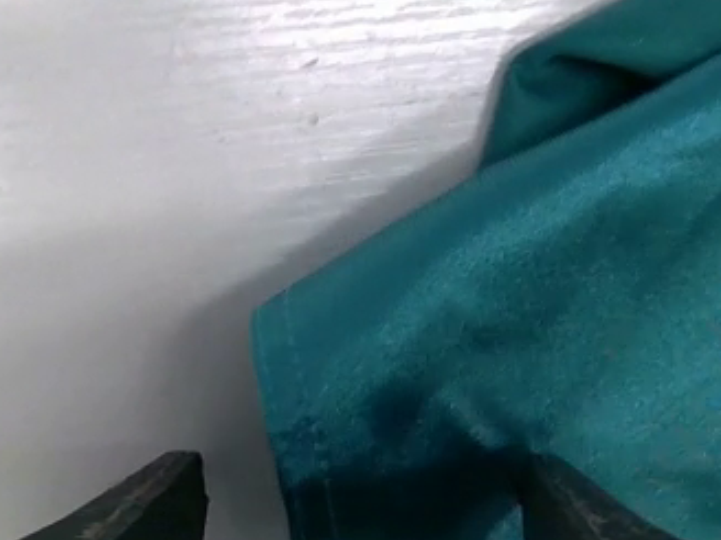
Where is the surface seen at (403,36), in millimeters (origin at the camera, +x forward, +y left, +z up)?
(147, -7, 38)

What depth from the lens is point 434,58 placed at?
15.0cm

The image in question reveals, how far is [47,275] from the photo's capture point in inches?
5.42

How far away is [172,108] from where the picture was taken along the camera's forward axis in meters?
0.139

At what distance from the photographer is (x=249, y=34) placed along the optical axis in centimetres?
14.0

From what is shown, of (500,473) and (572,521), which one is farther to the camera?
(500,473)

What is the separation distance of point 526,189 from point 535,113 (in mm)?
17

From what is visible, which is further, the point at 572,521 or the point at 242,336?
the point at 242,336

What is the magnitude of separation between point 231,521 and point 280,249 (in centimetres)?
5.3

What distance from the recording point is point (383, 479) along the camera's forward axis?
0.150 metres

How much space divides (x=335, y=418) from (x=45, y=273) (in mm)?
52

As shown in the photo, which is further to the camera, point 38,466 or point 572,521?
point 38,466

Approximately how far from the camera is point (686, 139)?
14.9 cm

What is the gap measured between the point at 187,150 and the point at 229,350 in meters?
0.034

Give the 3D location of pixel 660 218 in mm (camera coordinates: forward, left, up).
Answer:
(155, -54, 9)

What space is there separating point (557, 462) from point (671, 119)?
0.204 feet

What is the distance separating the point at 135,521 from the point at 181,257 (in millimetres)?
52

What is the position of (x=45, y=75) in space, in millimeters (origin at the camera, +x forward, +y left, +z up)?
(133, 46, 28)

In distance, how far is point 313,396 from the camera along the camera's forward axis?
5.57 inches

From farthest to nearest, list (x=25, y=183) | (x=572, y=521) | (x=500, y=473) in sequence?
(x=500, y=473) > (x=25, y=183) > (x=572, y=521)

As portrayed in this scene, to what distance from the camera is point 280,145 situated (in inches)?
5.70

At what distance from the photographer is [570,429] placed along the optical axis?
6.36 inches

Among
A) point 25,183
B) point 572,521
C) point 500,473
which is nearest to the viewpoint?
point 572,521
